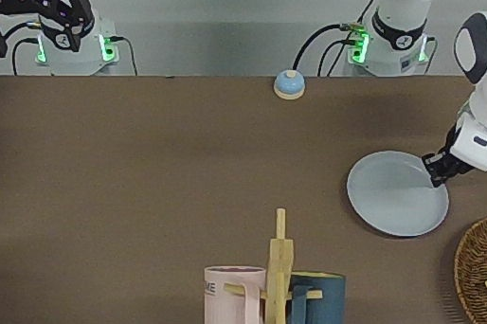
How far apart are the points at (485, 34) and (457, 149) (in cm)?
17.2
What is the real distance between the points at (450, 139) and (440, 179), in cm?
11.9
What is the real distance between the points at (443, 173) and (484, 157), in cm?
15.7
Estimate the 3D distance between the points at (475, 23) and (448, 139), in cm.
19.7
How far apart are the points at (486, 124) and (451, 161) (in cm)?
13.4
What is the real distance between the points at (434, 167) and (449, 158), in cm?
3.2
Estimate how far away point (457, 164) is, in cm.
99.2
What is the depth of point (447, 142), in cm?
97.5
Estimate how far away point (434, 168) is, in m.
1.008
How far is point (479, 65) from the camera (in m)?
0.850
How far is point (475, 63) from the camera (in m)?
0.855
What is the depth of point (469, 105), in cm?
89.4
